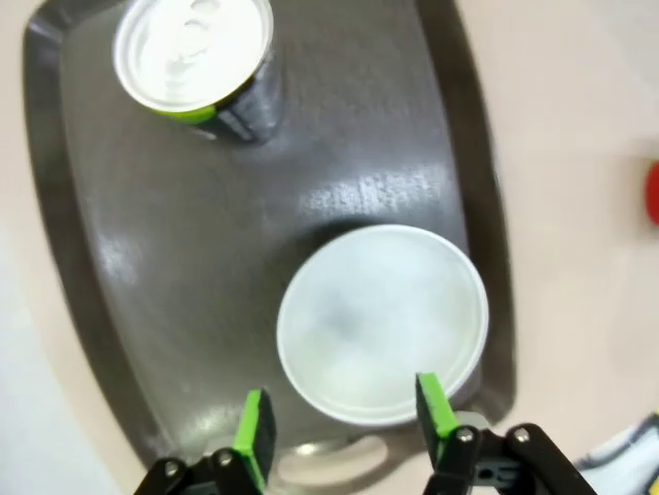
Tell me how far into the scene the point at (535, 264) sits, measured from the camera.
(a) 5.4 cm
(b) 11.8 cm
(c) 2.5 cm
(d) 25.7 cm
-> d
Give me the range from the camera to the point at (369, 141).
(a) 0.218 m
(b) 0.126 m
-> a
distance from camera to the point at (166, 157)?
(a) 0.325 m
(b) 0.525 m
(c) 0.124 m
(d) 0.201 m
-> d
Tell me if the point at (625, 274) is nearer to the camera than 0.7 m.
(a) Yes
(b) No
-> a
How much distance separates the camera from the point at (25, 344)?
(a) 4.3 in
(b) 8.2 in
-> b
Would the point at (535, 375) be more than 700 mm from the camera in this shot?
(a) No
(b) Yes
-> a
